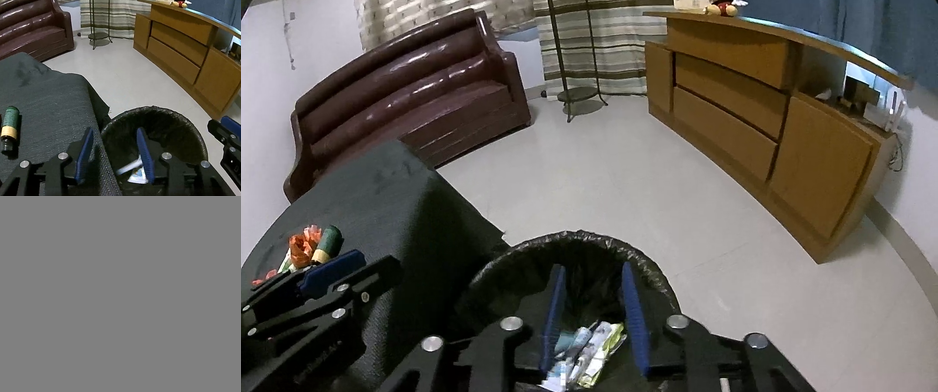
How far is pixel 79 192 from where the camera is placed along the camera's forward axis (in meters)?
0.10

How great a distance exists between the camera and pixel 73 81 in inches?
8.11

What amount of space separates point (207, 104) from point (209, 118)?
4.48 inches

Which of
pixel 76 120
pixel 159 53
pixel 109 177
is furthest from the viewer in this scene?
pixel 159 53

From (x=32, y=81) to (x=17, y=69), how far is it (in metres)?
0.09

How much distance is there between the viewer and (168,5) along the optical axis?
79.6 cm

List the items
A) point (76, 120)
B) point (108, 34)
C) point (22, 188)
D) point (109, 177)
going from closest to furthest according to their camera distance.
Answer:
point (22, 188) < point (109, 177) < point (76, 120) < point (108, 34)

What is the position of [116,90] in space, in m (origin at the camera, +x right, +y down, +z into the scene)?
(-0.032, -0.062, 1.077)

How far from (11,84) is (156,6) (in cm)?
120.8

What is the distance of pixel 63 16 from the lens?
122.9 cm

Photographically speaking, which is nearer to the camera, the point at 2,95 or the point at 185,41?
the point at 2,95

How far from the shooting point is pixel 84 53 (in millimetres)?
1526

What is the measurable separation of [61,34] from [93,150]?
159.5 centimetres

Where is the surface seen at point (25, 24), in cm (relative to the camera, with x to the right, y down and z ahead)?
(-126.5, -99.6, 123.7)

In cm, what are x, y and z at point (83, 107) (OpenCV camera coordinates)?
(-4.9, 1.3, 16.9)

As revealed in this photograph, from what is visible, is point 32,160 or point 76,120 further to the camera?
point 76,120

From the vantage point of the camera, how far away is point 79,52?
1539mm

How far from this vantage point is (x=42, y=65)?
0.34m

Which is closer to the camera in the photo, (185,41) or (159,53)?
(185,41)

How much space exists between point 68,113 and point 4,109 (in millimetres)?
123

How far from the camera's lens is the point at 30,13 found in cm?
125.3

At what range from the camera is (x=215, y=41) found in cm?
68.3

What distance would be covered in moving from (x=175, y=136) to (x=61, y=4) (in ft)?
7.32
